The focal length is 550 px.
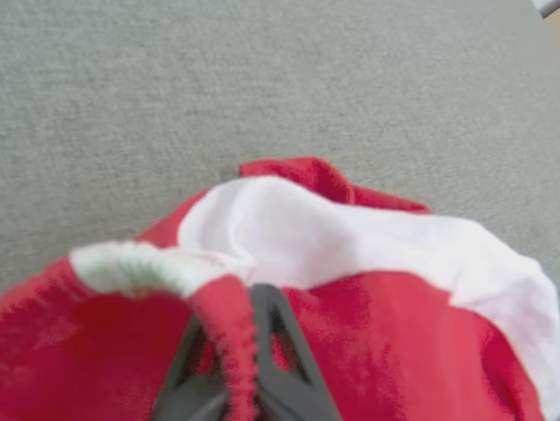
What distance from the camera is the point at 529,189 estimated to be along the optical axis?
0.33m

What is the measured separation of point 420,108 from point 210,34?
123 millimetres

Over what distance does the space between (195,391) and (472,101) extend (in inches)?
11.76

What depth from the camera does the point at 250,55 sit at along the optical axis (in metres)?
0.21

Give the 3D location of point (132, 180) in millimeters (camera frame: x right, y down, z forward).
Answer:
(-42, -9, 155)

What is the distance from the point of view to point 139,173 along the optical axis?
15.7 centimetres

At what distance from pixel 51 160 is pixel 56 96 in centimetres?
2.1

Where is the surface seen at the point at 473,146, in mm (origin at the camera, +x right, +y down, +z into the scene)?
(102, -34, 306)

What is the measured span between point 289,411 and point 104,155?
10.3 centimetres

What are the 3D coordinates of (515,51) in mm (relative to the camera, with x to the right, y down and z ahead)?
(172, -117, 427)

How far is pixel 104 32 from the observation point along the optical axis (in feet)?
0.57

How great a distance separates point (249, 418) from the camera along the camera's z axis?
7.5cm

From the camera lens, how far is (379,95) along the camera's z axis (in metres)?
0.26

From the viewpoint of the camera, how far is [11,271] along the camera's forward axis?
0.409 feet

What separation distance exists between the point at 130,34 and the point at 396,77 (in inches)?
5.76

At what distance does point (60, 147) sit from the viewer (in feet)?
0.48

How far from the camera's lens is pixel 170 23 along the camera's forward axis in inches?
7.60
